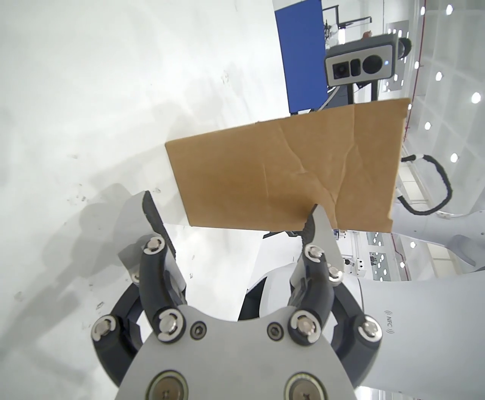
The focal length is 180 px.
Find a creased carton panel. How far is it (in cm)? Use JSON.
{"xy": [288, 170], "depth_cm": 12.3}
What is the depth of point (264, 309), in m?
0.387
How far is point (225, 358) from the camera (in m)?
0.052
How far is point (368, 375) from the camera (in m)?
0.290
